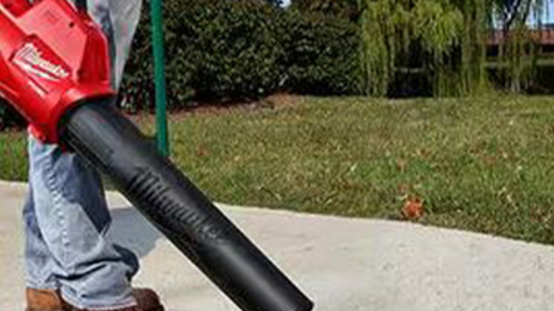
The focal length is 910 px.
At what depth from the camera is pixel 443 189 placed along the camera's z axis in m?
4.63

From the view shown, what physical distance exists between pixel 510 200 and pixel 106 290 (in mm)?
2525

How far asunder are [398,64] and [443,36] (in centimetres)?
106

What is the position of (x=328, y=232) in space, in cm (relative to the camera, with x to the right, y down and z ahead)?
(21, 31, 368)

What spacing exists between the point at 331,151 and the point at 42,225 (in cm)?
489

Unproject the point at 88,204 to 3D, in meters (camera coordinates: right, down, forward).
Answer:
(-0.45, 0.12, 2.23)

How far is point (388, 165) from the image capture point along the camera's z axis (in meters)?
5.72

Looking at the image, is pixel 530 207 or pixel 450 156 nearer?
pixel 530 207

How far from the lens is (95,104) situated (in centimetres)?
174

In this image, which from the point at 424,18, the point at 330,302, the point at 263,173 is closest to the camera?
the point at 330,302

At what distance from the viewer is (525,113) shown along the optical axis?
31.9 feet

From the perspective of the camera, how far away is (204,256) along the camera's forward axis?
159 cm

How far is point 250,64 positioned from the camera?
13.6m

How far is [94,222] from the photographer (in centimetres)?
224

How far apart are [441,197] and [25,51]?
9.73 ft

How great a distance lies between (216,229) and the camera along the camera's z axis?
1.61 m

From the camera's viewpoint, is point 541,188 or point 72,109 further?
point 541,188

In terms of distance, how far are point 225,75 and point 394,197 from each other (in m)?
9.16

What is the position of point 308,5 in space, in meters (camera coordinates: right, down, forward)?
(0.66, -3.18, 19.25)

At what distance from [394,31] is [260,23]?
15.4ft

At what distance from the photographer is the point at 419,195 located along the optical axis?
4.51 meters

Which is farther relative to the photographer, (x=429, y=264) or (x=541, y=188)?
(x=541, y=188)

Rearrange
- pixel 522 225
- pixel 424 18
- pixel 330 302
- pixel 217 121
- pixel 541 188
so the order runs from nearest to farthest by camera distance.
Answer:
pixel 330 302 < pixel 522 225 < pixel 541 188 < pixel 217 121 < pixel 424 18
